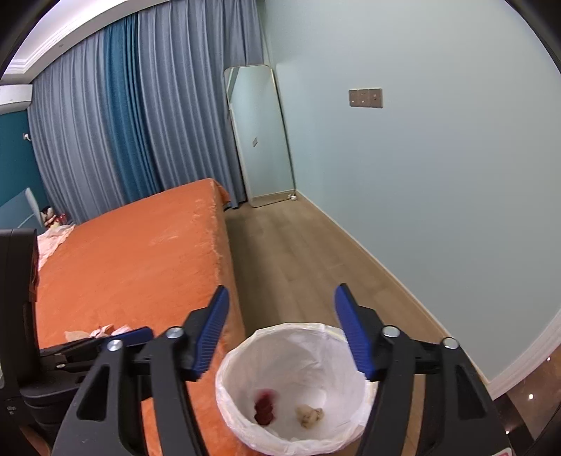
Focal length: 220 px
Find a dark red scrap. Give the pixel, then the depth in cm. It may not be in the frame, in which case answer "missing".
(264, 409), 30.6 cm

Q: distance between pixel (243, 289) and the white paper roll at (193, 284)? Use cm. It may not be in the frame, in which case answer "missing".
missing

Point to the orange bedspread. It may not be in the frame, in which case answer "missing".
(140, 253)

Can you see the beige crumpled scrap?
yes

